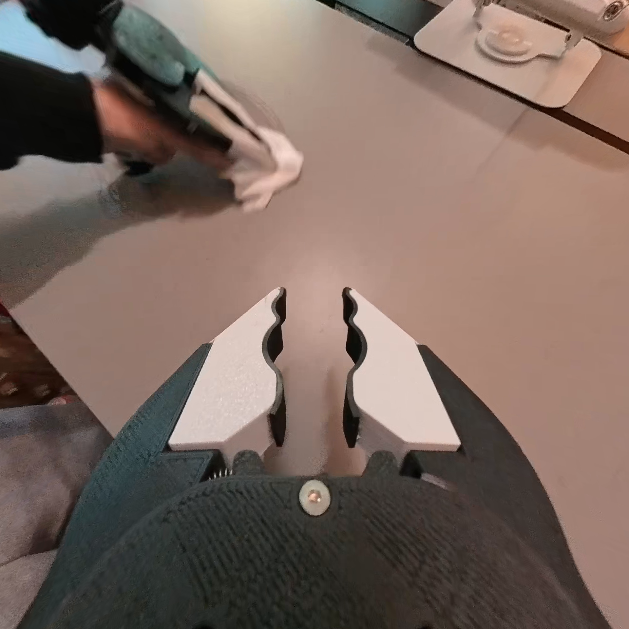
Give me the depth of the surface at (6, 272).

roughly 25.9 cm

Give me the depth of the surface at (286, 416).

roughly 21.8 cm

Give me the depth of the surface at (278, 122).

roughly 32.9 cm

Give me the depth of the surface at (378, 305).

roughly 25.1 cm

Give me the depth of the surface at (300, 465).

roughly 20.6 cm

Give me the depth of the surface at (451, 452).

roughly 6.1 cm

